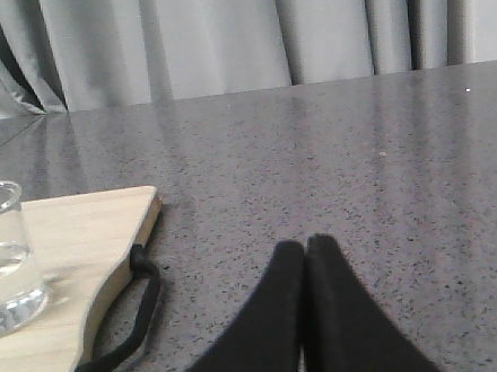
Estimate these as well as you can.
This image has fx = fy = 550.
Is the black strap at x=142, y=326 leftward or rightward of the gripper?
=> Left.
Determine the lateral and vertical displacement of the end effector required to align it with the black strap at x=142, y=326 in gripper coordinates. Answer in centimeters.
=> Left by 8.0cm, then down by 11.2cm.
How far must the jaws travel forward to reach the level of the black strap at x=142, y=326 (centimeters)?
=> 11.9cm.
